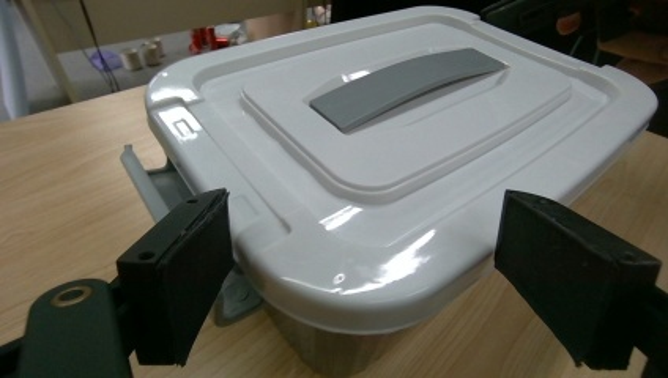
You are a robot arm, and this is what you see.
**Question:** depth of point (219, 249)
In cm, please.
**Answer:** Maybe 8.8cm.

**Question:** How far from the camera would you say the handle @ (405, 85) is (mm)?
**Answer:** The handle @ (405, 85) sits about 186mm away.

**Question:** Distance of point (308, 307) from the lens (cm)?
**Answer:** Around 8.8cm.

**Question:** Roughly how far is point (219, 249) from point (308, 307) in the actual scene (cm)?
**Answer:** That's roughly 2.7cm.

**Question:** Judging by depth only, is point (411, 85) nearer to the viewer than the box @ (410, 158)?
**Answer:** No.

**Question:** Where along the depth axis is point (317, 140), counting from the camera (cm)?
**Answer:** I'd estimate 15.1cm.

